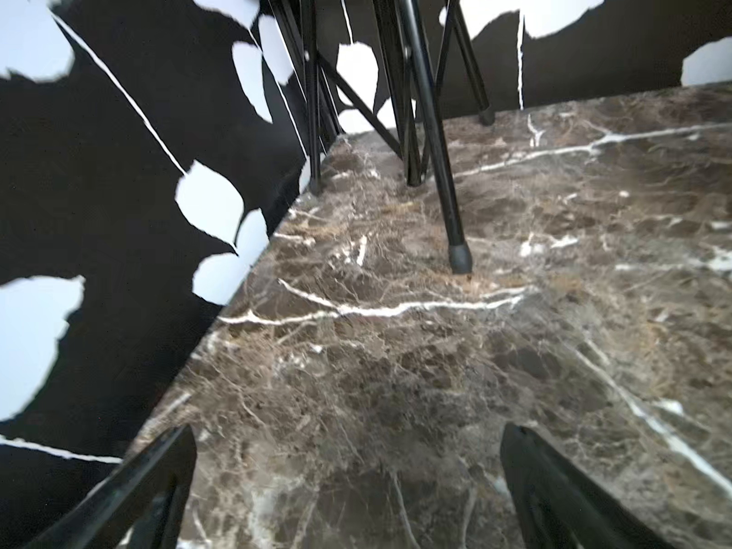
### Taking the spot at pixel [417, 25] as the reference, how far behind it is the spot at pixel [204, 359] in depth?
9.1 centimetres

### 7 centimetres: is the spot at pixel [617, 444] farther than that from the camera?
yes

### Find the depth of the spot at pixel [586, 255].
24.5 centimetres

### the camera and the spot at pixel [161, 343] less than 17 centimetres apart?
no

### Is it the case that the spot at pixel [53, 318] is closer to the camera than the spot at pixel [244, 509]?
no

